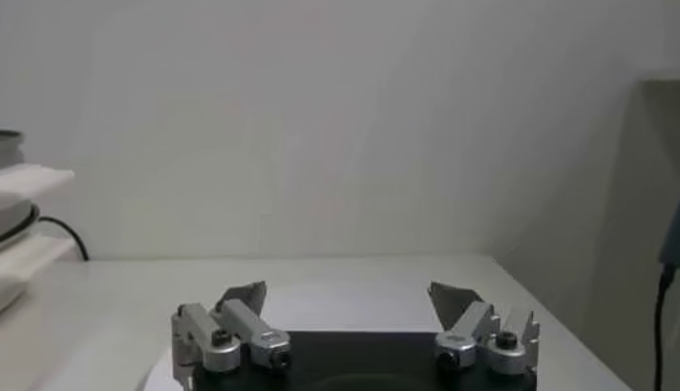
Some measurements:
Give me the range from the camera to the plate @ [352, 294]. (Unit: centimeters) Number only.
53.2
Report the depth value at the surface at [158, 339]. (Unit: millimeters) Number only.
453
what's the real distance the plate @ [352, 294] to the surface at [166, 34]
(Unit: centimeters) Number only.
43.8
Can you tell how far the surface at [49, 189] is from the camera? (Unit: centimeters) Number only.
32.3
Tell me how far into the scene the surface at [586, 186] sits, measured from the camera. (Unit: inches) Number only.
26.3
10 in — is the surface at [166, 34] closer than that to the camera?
no
